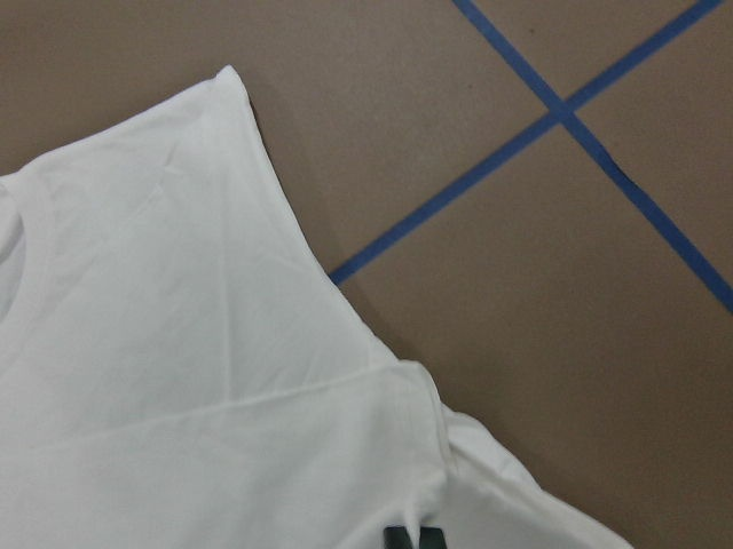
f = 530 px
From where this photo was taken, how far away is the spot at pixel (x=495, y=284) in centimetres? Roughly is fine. 33cm
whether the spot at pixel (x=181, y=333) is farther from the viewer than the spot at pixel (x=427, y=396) Yes
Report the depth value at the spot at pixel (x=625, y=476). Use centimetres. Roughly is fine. 29cm
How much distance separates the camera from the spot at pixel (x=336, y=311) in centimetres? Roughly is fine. 34cm
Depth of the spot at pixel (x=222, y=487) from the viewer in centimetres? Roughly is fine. 33cm
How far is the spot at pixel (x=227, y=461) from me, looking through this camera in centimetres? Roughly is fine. 33cm
